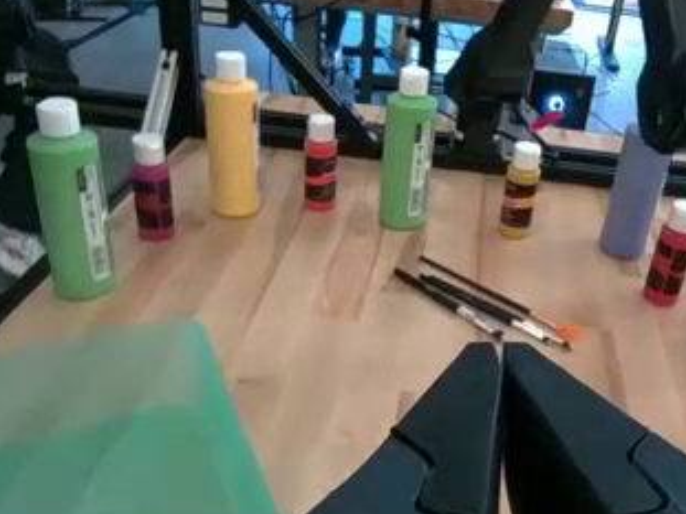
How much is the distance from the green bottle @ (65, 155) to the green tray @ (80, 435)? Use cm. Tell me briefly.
Around 20.9 cm, point to point.

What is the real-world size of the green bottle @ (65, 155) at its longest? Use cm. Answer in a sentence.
I'd say 16.3 cm.

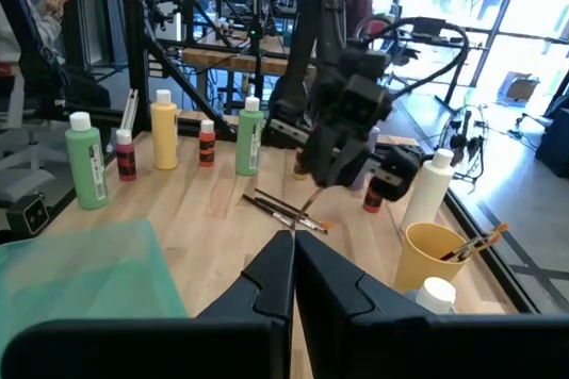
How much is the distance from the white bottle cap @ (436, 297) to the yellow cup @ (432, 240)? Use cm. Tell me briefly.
Around 21.4 cm, point to point.

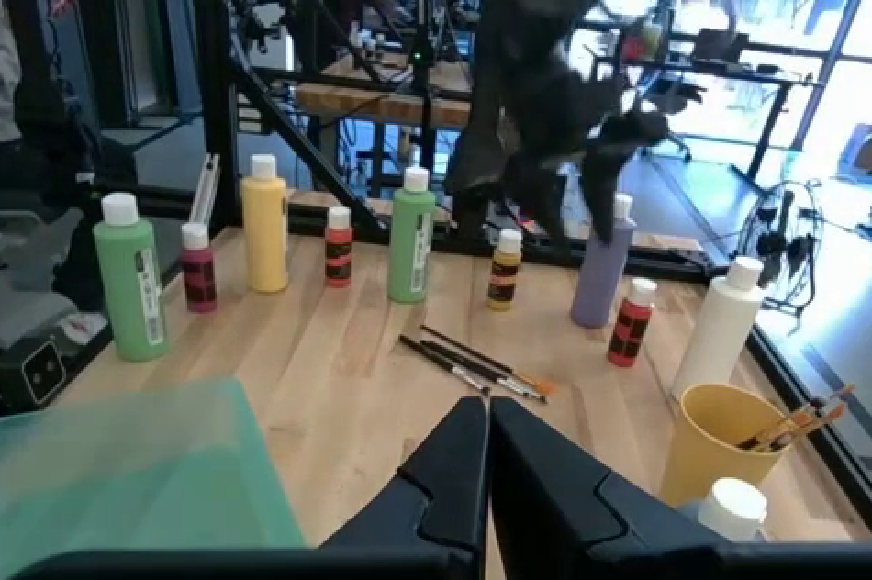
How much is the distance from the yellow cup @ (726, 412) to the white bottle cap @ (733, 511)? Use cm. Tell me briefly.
Around 21.3 cm, point to point.

